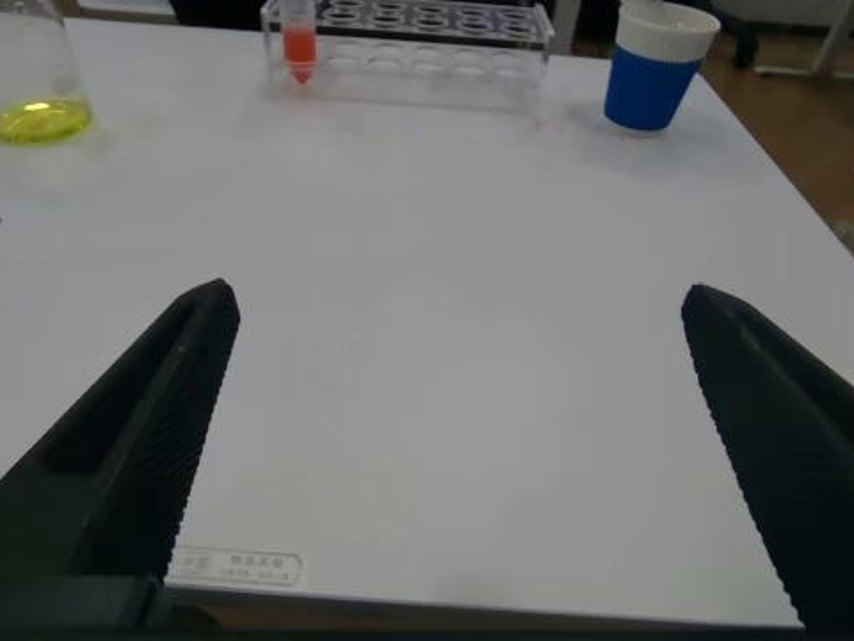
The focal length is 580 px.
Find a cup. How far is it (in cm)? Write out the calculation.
Position in the image: (664, 36)
Edges: (613, 62), (692, 75)
Apparent size = √((692 - 613)² + (75 - 62)²) = 80 px
Real size ≈ 6.2 cm
Distance = focal length × real size / apparent size = 580 × 6.2 / 80 = 45.0 cm
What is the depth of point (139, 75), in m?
0.525
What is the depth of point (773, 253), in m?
0.387
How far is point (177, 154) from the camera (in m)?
0.429
